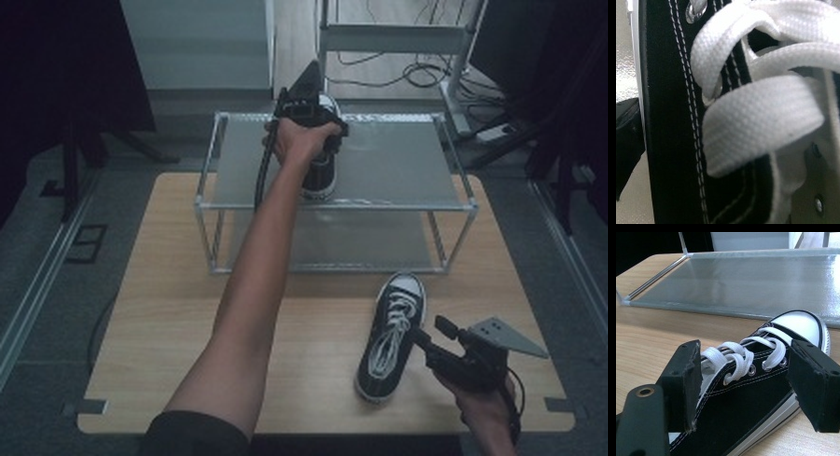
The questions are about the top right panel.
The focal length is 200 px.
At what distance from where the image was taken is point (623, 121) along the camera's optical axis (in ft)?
0.258

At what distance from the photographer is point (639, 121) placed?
0.282 ft

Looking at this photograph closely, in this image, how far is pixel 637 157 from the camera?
8.6 cm

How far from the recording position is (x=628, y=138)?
7.8 centimetres

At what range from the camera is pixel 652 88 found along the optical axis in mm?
78

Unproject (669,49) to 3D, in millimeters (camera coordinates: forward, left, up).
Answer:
(75, 22, 23)

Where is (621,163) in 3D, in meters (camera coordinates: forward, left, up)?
(0.075, 0.041, -0.020)

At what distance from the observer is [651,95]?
0.078m

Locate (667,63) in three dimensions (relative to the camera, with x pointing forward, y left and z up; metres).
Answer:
(0.075, 0.023, 0.018)

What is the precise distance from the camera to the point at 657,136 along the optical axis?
0.262 ft

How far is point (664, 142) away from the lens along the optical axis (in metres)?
0.079

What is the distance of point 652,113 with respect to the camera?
79mm
